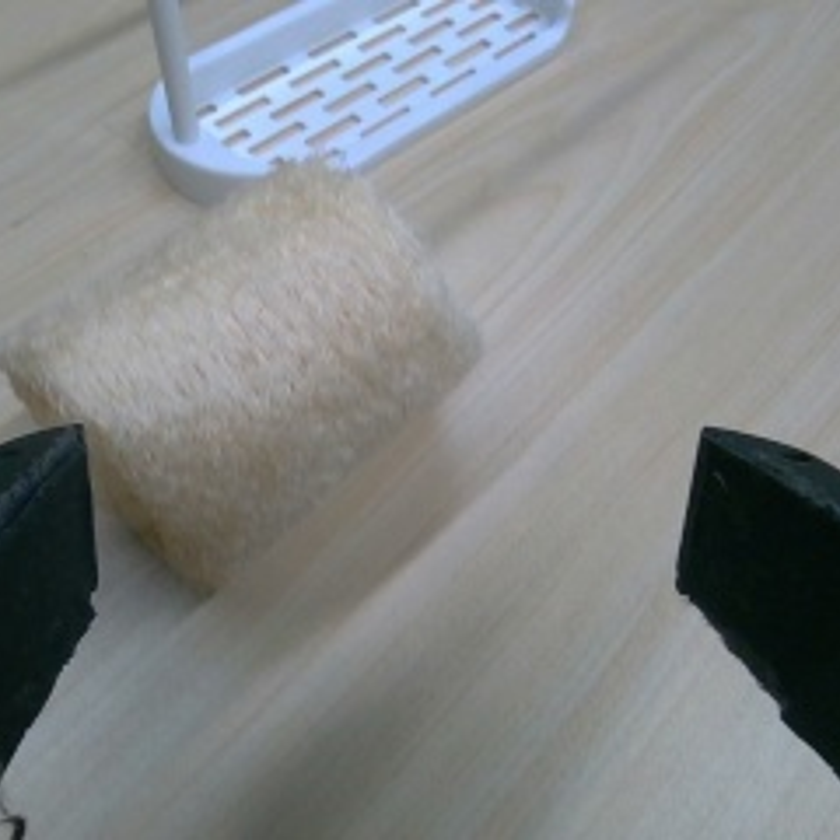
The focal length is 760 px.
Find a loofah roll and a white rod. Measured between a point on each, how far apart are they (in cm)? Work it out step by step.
Loofah roll: pixel (278, 337), depth ≈ 13.5 cm
White rod: pixel (169, 33), depth ≈ 19.4 cm
Offset across the image ≈ 9.0 cm
Depth offset = 19.4 - 13.5 = 5.9 cm
Distance = √(offset across the image² + depth offset²) = √(9.0² + 5.9²) = 10.8 cm
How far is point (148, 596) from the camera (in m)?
0.17
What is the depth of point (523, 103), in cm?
25.5
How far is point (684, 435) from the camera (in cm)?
18.7
